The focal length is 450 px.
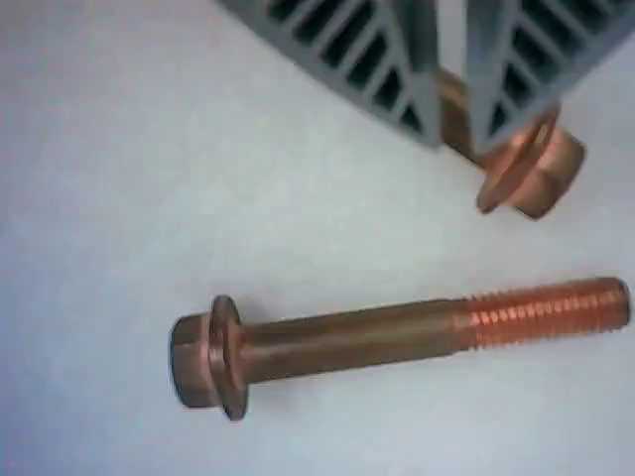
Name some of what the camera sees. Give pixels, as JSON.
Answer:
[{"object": "copper bolt", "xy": [531, 170]}]

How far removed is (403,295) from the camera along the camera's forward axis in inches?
6.96

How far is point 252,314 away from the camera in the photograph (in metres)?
0.176
